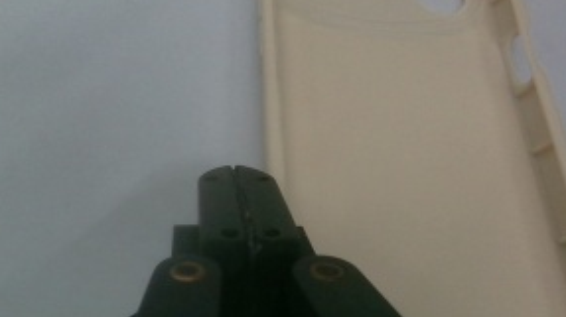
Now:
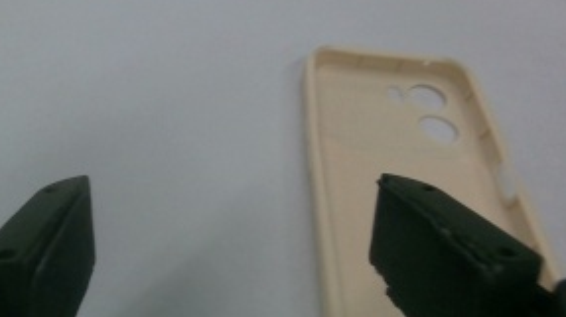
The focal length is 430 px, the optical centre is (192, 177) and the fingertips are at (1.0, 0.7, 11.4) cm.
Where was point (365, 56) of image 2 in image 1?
out of view
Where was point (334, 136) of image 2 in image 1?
[295, 9]
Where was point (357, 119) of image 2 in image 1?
out of view
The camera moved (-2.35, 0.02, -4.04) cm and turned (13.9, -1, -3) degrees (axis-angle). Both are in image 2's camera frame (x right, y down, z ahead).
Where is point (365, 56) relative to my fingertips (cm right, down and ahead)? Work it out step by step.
In image 1: out of view, so can't triangulate
Estimated depth ≈ 21.5 cm
Right of the camera ≈ 8.8 cm
Down from the camera ≈ -6.1 cm
Offset = (right, down, depth) − fingertips = (8.8, -6.1, 21.5) − (1.0, 0.7, 11.4) = (7.8, -6.8, 10.1) cm
Between the fingers? no
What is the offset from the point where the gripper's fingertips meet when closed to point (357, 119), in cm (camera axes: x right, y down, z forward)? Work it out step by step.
In image 1: out of view, so can't triangulate
Estimated depth ≈ 19.7 cm
Right of the camera = (x − centre x) × depth / focal length = (357 − 192) × 19.7 / 430 = 7.6 cm
Down from the camera = (y − centre y) × depth / focal length = (119 − 177) × 19.7 / 430 = -2.7 cm
Offset = (right, down, depth) − fingertips = (7.6, -2.7, 19.7) − (1.0, 0.7, 11.4) = (6.6, -3.4, 8.3) cm
Between the fingers? no
